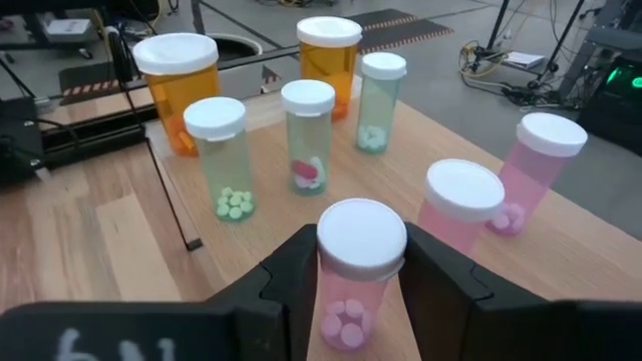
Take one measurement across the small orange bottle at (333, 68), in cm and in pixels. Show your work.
Real size: about 3.9 cm
Endpoints: (300, 68), (353, 68)
Size in the image = 353 - 300 = 53 px
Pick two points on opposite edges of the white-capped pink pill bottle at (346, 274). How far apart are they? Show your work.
Real size: about 2.2 cm
Endpoints: (320, 274), (394, 274)
Size in the image = 394 - 320 = 74 px
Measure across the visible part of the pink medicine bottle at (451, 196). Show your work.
Real size: about 2.4 cm
Endpoints: (425, 181), (489, 219)
Size in the image = sqrt((489 - 425)^2 + (219 - 181)^2) = 74 px
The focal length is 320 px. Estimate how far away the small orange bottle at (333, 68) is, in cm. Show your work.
Depth = focal length * real size / size in the image = 320 * 3.9 / 53 = 23.5 cm
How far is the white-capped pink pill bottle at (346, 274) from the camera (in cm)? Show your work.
Depth = focal length * real size / size in the image = 320 * 2.2 / 74 = 9.5 cm
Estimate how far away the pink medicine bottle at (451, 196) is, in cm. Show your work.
Depth = focal length * real size / size in the image = 320 * 2.4 / 74 = 10.4 cm
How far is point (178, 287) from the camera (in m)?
0.304
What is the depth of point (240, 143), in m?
0.148
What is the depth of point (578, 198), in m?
1.673
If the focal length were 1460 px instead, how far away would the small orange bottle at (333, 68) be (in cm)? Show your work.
Depth = focal length * real size / size in the image = 1460 * 3.9 / 53 = 107.4 cm
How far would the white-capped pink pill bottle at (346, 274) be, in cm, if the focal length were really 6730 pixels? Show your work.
Depth = focal length * real size / size in the image = 6730 * 2.2 / 74 = 200.1 cm
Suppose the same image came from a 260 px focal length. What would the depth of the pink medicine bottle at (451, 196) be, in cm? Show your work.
Depth = focal length * real size / size in the image = 260 * 2.4 / 74 = 8.4 cm
